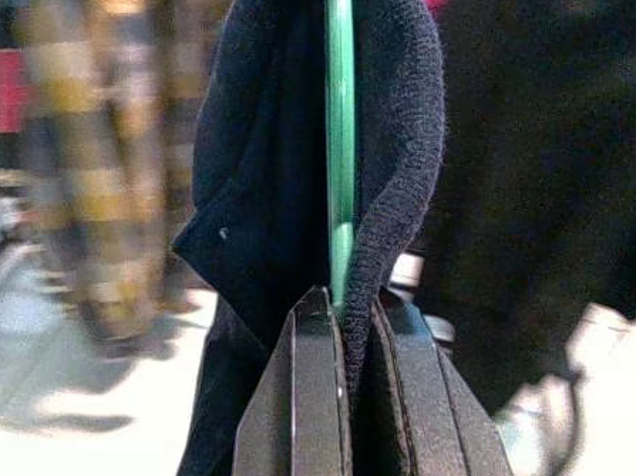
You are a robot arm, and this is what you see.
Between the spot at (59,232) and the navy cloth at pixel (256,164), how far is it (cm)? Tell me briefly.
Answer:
Best guess: 60.2 cm.
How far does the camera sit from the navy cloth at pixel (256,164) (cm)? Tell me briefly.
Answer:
Estimated at 13.2 cm.
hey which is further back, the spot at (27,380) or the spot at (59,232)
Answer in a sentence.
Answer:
The spot at (27,380) sits farther back.
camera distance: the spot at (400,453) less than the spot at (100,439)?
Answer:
Yes
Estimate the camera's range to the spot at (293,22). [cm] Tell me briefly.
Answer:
Somewhere near 11.9 cm.
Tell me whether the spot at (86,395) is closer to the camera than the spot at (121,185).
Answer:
No
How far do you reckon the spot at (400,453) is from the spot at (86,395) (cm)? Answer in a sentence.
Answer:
I'd say 95.0 cm.
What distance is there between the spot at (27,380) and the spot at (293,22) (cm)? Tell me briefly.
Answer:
Estimated: 96.1 cm.
